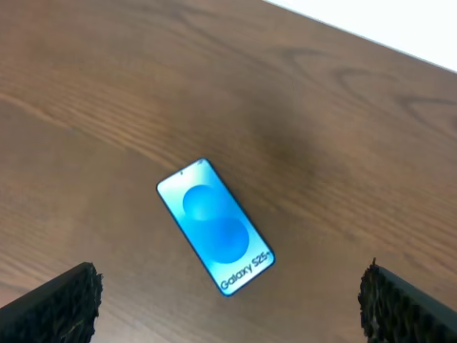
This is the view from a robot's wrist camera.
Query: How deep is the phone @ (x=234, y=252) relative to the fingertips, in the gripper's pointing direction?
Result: ~8.4 inches.
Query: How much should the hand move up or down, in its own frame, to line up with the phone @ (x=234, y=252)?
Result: 6.8 inches down.
